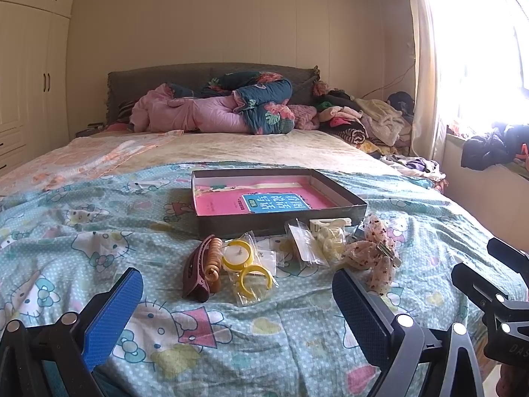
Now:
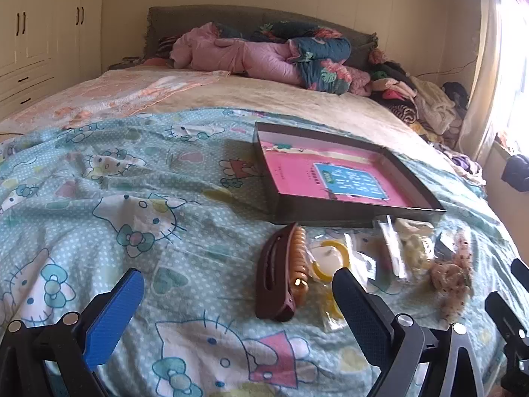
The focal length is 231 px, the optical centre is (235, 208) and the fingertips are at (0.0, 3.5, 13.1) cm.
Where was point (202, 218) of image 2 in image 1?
[146, 241]
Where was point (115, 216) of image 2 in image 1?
[87, 247]
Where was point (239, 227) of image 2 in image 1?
[172, 244]
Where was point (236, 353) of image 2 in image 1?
[167, 322]
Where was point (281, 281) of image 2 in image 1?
[196, 270]
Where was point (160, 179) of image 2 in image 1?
[118, 221]
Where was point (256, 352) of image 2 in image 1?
[181, 320]
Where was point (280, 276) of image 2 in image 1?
[195, 268]
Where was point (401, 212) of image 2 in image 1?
[313, 214]
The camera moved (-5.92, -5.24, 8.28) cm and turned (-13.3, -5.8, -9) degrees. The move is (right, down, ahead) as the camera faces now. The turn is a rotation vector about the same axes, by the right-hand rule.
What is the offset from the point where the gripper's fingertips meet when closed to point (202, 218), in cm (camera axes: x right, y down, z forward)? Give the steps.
In image 1: (146, 241)
Lens distortion: small
With the camera's turn undone = (146, 241) rotated by (13.3, 5.8, 9) degrees = (172, 175)
Disparity in y = 175 - 218 = -43 px
Pixels from centre = 175 - 208 = -33 px
Depth = (focal length × move down - pixels from centre × move ahead) / disparity = (231 × (-5.24) - (-33) × 8.28) / (-43) = (-1210.44 - (-273.24)) / (-43) = -937.2 / (-43) = 21.8 cm
Right of the camera = (x - centre x) × depth / focal length = (202 - 235) × 21.8 / 231 = -3.1 cm
Down from the camera = (y - centre y) × depth / focal length = (218 - 208) × 21.8 / 231 = 0.9 cm
Offset = (right, down, depth) - fingertips = (-3.1, 0.9, 21.8) - (0.0, 3.5, 13.1) = (-3.1, -2.6, 8.7) cm
Between the fingers? no
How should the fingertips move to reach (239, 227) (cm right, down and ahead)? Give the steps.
In image 1: (172, 244)
Lens distortion: small
With the camera's turn undone = (172, 244) rotated by (13.3, 5.8, 9) degrees = (196, 182)
Disparity in y = 182 - 227 = -45 px
Pixels from centre = 182 - 208 = -26 px
Depth = (focal length × move down - pixels from centre × move ahead) / disparity = (231 × (-5.24) - (-26) × 8.28) / (-45) = (-1210.44 - (-215.28)) / (-45) = -995.16 / (-45) = 22.1 cm
Right of the camera = (x - centre x) × depth / focal length = (239 - 235) × 22.1 / 231 = 0.4 cm
Down from the camera = (y - centre y) × depth / focal length = (227 - 208) × 22.1 / 231 = 1.8 cm
Offset = (right, down, depth) - fingertips = (0.4, 1.8, 22.1) - (0.0, 3.5, 13.1) = (0.4, -1.7, 9.0) cm
Between the fingers? no
